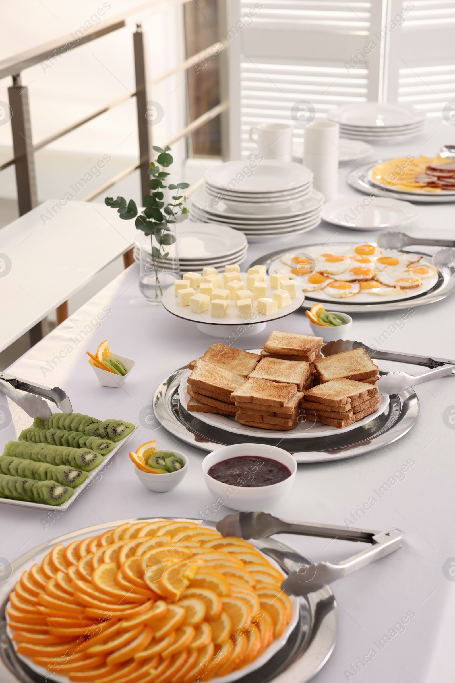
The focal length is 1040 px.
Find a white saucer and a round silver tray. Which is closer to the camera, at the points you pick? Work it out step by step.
White saucer: at (370, 214), depth ~ 229.6 cm
Round silver tray: at (296, 447), depth ~ 142.9 cm
Comparison: 142.9 < 229.6
Answer: round silver tray
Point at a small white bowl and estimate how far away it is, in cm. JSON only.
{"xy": [242, 492], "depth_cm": 131.7}
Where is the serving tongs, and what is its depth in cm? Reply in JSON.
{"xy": [299, 564], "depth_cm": 122.9}
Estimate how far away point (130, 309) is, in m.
1.900
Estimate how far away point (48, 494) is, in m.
1.329
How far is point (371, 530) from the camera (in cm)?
128.7
